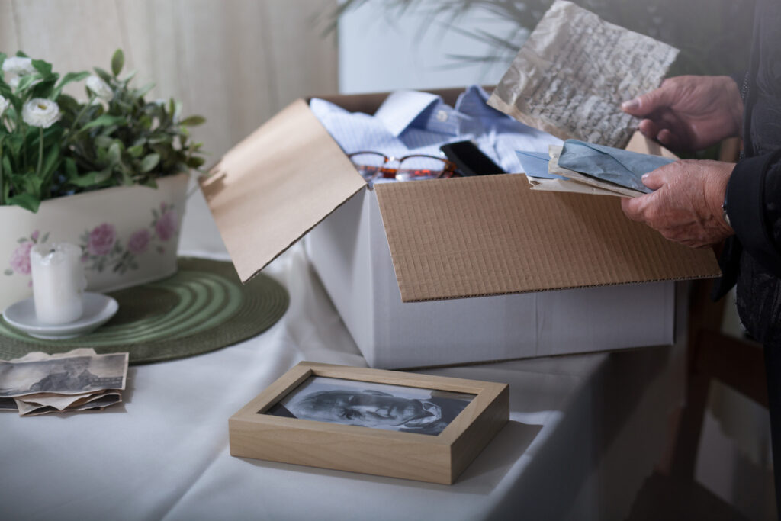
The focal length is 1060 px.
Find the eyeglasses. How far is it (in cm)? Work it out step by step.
Pixel: (403, 168)
Endpoints: (353, 163), (454, 169)
Size in the image = √((454 − 353)² + (169 − 163)²) = 101 px
Real size ≈ 12.6 cm
Depth = focal length × real size ÷ size in the image = 1060 × 12.6 ÷ 101 = 132.2 cm
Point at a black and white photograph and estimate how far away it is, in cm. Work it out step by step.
Pixel: (372, 404)
Endpoints: (265, 413), (461, 410)
Size in the image = √((461 − 265)² + (413 − 410)²) = 196 px
Real size ≈ 18.3 cm
Depth = focal length × real size ÷ size in the image = 1060 × 18.3 ÷ 196 = 99.0 cm
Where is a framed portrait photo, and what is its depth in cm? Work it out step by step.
Pixel: (371, 420)
Endpoints: (229, 420), (506, 422)
Size in the image = √((506 − 229)² + (422 − 420)²) = 277 px
Real size ≈ 25.1 cm
Depth = focal length × real size ÷ size in the image = 1060 × 25.1 ÷ 277 = 96.1 cm
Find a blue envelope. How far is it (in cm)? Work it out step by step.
Pixel: (610, 163)
Endpoints: (561, 154), (674, 161)
Size in the image = √((674 − 561)² + (161 − 154)²) = 113 px
Real size ≈ 10.9 cm
Depth = focal length × real size ÷ size in the image = 1060 × 10.9 ÷ 113 = 102.2 cm
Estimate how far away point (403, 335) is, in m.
1.121
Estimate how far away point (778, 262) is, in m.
0.934
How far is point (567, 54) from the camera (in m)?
1.314
